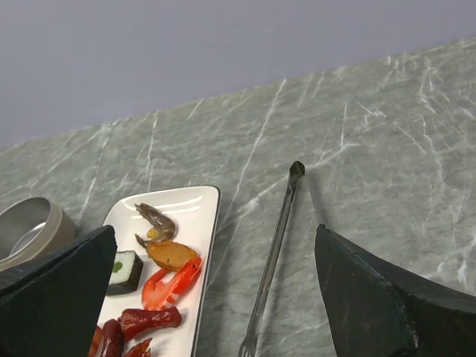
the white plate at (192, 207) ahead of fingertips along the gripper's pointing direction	7 inches
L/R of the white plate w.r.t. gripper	left
